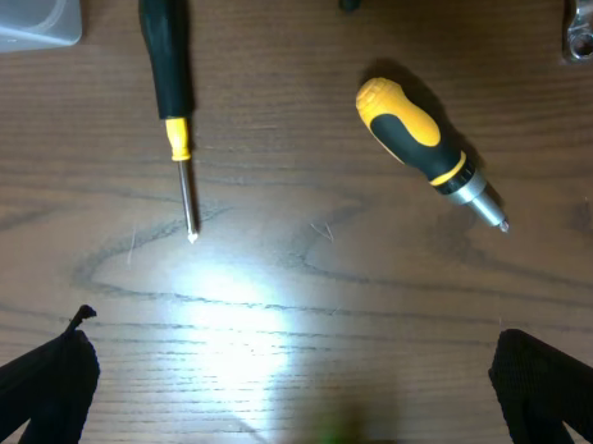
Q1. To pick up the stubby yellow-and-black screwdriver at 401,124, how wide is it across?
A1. Around 0.022 m

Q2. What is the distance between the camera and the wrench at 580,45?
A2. Around 0.224 m

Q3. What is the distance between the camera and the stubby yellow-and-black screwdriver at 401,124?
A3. Around 0.212 m

